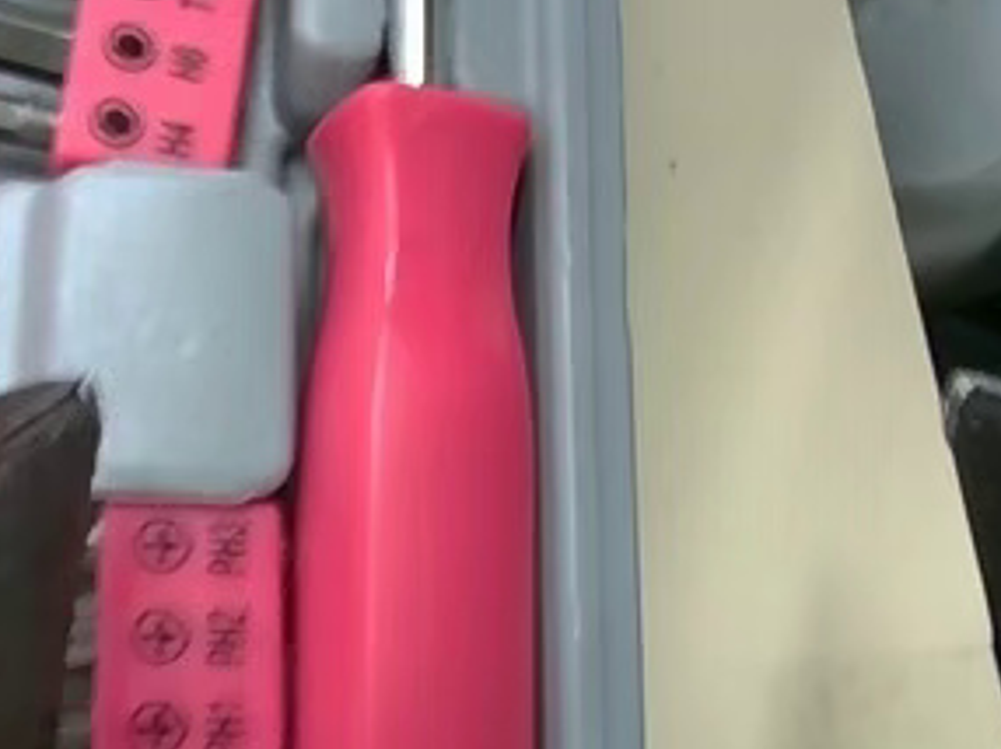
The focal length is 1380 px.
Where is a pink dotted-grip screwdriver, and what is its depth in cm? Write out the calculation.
Location: (411, 565)
Edge pixels: (313, 362), (523, 362)
Apparent span = 523 - 313 = 210 px
Physical span ~ 1.8 cm
Depth = focal length * physical span / apparent span = 1380 * 1.8 / 210 = 11.8 cm
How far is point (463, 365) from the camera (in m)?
0.12
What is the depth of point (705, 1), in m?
0.17
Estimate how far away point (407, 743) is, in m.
0.11
